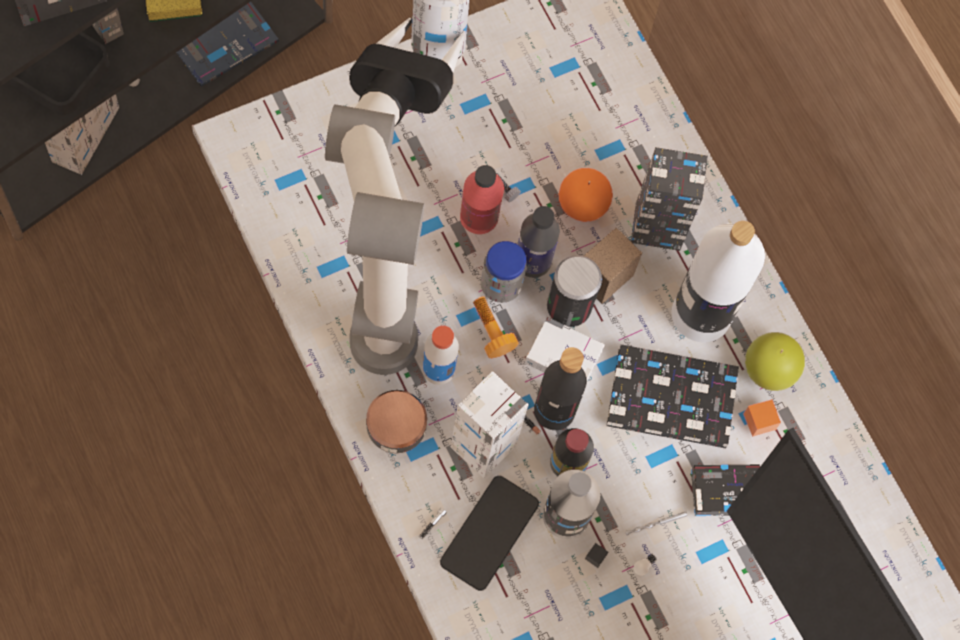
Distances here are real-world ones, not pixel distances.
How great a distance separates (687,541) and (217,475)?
3.830 feet

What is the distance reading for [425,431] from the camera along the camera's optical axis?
101.85 inches

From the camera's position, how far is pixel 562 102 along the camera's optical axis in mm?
2791

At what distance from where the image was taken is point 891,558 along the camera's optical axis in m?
2.580

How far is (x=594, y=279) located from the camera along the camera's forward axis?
2564mm

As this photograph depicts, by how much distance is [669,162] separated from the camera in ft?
8.375

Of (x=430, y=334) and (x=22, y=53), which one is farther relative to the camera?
(x=22, y=53)

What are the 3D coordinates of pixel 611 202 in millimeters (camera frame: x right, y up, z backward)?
(192, 171, -2694)

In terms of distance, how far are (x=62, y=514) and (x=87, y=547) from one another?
79mm

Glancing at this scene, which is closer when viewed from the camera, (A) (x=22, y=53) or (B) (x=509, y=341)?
(B) (x=509, y=341)

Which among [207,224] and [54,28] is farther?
[207,224]

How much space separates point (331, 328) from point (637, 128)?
559 millimetres

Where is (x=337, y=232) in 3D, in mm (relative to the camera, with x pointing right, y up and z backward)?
(-208, 128, -2696)

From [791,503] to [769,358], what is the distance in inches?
16.27

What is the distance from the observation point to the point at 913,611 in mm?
2556

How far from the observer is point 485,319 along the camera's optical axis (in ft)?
8.630

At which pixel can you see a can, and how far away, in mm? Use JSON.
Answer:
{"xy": [574, 290], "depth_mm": 2557}

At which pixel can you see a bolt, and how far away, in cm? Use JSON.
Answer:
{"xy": [494, 331], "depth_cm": 262.3}

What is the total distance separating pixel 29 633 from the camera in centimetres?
332.0
